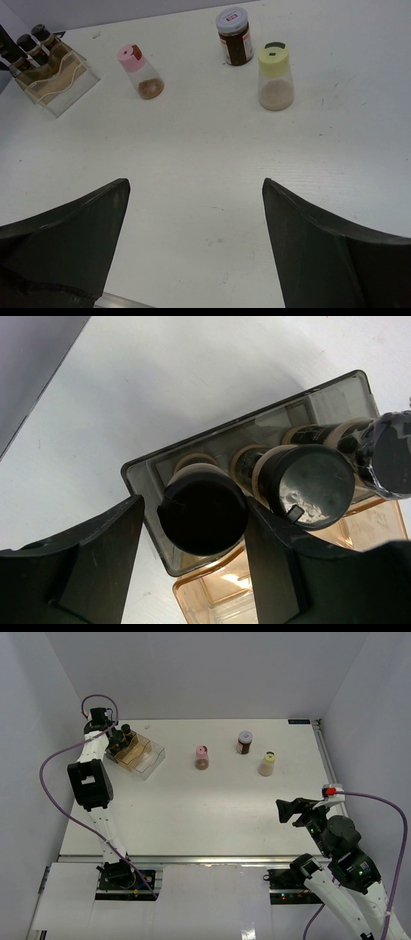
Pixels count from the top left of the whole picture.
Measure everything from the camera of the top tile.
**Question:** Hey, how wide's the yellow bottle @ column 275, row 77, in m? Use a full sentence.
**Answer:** Side to side, the width of the yellow bottle @ column 275, row 77 is about 0.053 m.

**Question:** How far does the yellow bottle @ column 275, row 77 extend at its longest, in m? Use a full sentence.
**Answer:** The overall length of the yellow bottle @ column 275, row 77 works out to 0.115 m.

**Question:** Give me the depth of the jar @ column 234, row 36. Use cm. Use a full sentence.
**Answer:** The camera sees the jar @ column 234, row 36 at a depth of 47.8 cm.

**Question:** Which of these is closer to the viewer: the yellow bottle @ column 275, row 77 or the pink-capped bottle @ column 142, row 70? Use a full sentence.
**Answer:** Of the yellow bottle @ column 275, row 77 and the pink-capped bottle @ column 142, row 70, the one in front from the camera's view is the yellow bottle.

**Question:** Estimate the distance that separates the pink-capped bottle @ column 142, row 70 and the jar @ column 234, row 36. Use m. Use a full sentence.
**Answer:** From the pink-capped bottle @ column 142, row 70 to the jar @ column 234, row 36 it is 0.193 m.

